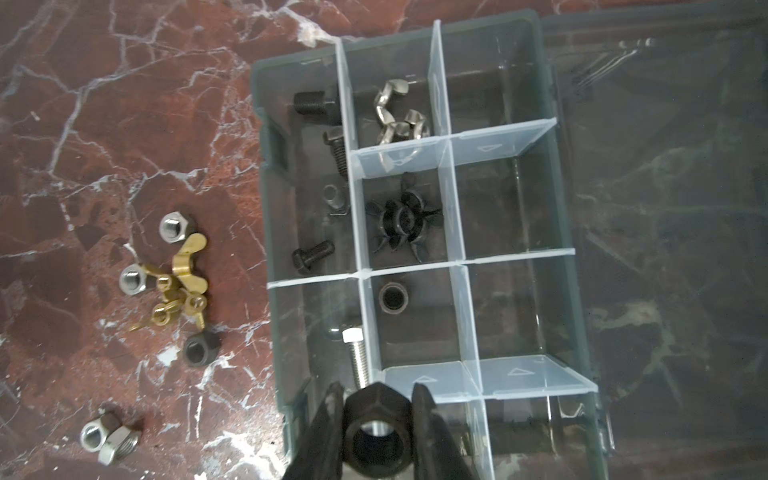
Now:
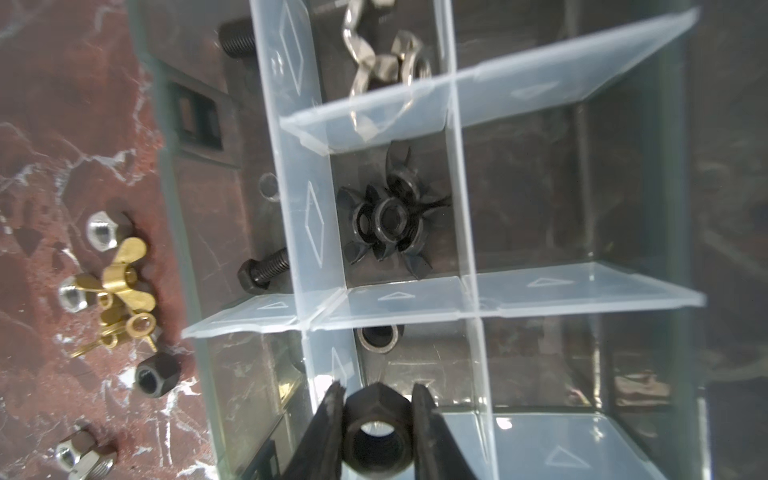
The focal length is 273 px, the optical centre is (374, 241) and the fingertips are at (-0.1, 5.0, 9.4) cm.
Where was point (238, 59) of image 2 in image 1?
[301, 115]
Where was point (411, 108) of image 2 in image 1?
[418, 153]
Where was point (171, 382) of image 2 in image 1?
[212, 355]
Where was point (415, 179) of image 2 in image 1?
[421, 195]
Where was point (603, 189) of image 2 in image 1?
[531, 208]
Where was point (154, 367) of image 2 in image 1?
[203, 339]
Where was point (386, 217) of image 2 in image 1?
[401, 219]
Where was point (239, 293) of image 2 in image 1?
[291, 271]
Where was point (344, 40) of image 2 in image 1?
[377, 111]
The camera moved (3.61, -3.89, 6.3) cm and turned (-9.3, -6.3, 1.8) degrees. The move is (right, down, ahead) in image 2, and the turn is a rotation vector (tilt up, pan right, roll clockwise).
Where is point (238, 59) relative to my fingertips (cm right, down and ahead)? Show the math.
Same point in image 1: (301, 115)
Lens distortion: small
With the camera's turn undone = (301, 115) rotated by (9.3, 6.3, -1.8) degrees = (322, 63)
Parallax in x = 322 - 238 = 84 px
Pixels from centre = 322 - 374 = -52 px
Depth = (focal length × move right - pixels from centre × move ahead) / parallax = (273 × 3.61 - (-52) × 6.3) / 84 = (985.53 - (-327.6)) / 84 = 1313.13 / 84 = 15.6 cm
Right of the camera ≈ -7.8 cm
Down from the camera ≈ -9.8 cm
Offset = (right, down, depth) - fingertips = (-7.8, -9.8, 15.6) - (-0.1, 5.0, 9.4) = (-7.7, -14.8, 6.2) cm
Would the fingertips close on that exact spot? no
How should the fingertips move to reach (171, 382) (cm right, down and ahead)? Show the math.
Same point in image 1: (212, 355)
Lens distortion: small
With the camera's turn undone = (212, 355) rotated by (9.3, 6.3, -1.8) degrees = (260, 305)
Parallax in x = 260 - 171 = 89 px
Pixels from centre = 260 - 374 = -114 px
Depth = (focal length × move right - pixels from centre × move ahead) / parallax = (273 × 3.61 - (-114) × 6.3) / 89 = (985.53 - (-718.2)) / 89 = 1703.73 / 89 = 19.1 cm
Right of the camera ≈ -14.2 cm
Down from the camera ≈ 9.2 cm
Offset = (right, down, depth) - fingertips = (-14.2, 9.2, 19.1) - (-0.1, 5.0, 9.4) = (-14.1, 4.2, 9.7) cm
Would the fingertips close on that exact spot? no
